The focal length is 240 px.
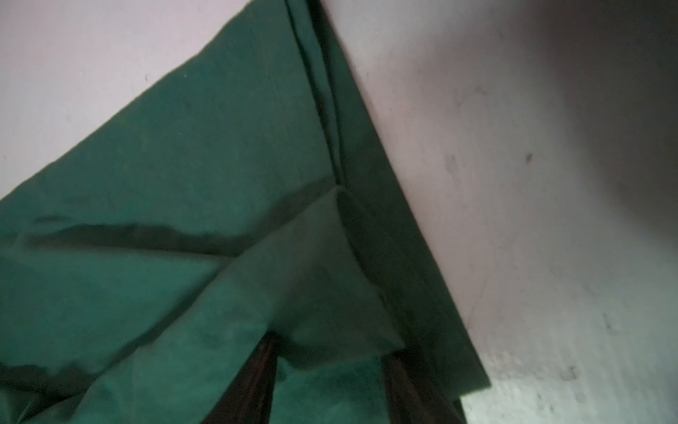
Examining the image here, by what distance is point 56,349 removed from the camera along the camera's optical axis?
0.516ft

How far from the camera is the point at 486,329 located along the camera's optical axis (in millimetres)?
94

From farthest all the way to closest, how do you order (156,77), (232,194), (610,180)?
1. (156,77)
2. (232,194)
3. (610,180)

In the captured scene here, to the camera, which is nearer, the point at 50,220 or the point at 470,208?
the point at 470,208

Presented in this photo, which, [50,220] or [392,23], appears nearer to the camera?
[392,23]

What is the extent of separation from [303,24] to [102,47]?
5.76 inches

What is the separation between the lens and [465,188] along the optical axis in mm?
95

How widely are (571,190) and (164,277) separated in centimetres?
18.1

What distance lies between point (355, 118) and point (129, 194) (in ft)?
0.441

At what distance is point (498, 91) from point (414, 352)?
3.93 inches

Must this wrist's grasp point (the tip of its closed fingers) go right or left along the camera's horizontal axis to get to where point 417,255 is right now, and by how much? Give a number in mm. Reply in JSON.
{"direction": "right", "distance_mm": 39}

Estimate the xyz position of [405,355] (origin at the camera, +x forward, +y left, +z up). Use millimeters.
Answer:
(78, -26, -45)

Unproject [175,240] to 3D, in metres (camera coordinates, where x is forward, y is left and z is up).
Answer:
(0.130, 0.083, -0.015)

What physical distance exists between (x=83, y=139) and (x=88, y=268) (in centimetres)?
8.6

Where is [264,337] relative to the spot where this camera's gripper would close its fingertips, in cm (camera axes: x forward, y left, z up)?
(-0.5, 2.3, 0.6)

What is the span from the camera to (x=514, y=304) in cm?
9.1

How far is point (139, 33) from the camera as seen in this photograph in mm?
144

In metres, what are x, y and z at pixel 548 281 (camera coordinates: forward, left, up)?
(0.088, -0.081, -0.024)

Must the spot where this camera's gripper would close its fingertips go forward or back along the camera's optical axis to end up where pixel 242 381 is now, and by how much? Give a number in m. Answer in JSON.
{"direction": "back", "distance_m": 0.026}

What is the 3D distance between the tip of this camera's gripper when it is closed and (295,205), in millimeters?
56

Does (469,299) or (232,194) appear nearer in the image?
(469,299)

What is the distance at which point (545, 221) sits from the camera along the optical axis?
87mm

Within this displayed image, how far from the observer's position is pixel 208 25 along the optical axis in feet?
0.419

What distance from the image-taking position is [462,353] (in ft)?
0.309

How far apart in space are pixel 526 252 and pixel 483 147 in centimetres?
4.0

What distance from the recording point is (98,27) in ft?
0.511

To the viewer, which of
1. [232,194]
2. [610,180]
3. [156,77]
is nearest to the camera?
[610,180]
